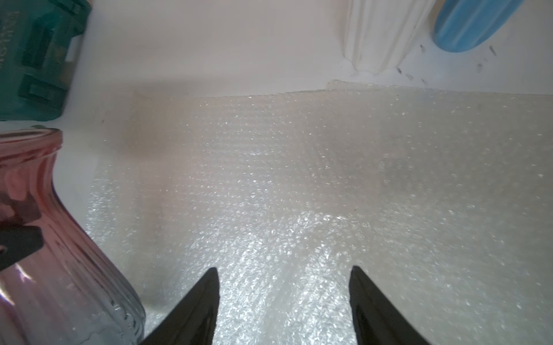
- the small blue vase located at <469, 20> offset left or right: Right: 19.4 cm
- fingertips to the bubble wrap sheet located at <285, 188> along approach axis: 14.6 cm
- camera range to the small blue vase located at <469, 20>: 19.9 cm
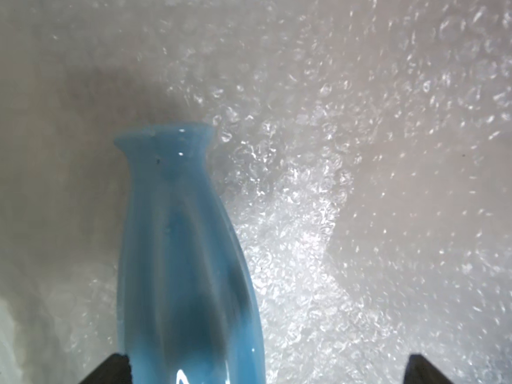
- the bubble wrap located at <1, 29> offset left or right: Left: 9.4 cm
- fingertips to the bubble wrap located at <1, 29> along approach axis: 5.7 cm
